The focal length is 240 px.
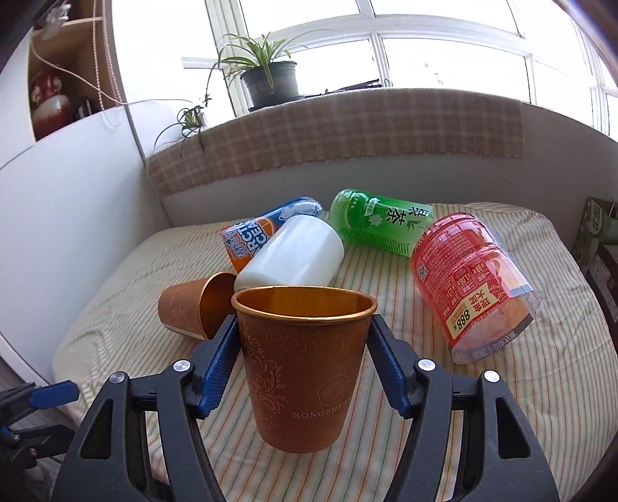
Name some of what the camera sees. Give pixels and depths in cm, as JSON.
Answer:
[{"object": "white container", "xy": [293, 255], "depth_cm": 19.2}, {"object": "green bottle", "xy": [382, 220], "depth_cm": 24.3}, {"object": "orange paper cup", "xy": [305, 371], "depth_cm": 8.6}, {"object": "red bottle", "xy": [467, 282], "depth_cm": 12.2}, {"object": "orange-blue bottle", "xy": [262, 232], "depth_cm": 26.7}]

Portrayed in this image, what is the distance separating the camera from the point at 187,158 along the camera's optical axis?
507 mm

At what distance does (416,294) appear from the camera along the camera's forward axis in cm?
21.1

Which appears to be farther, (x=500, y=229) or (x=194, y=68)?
(x=194, y=68)

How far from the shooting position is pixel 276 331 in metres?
0.083

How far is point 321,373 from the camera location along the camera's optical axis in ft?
0.286

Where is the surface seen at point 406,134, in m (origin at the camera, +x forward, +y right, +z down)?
(0.363, 0.186, -0.223)

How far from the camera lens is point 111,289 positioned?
0.355m

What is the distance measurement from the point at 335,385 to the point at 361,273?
0.173m

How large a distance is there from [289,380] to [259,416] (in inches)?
1.45

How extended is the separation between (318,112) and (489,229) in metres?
0.364

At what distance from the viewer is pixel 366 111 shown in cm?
35.9

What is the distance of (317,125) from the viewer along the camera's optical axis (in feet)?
1.312

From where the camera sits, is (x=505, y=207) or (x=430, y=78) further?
(x=430, y=78)

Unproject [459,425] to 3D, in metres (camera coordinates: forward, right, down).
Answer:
(0.104, 0.104, 0.114)

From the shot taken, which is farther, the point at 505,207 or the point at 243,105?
the point at 243,105

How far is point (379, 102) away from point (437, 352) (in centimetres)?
39.6

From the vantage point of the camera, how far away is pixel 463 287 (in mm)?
123
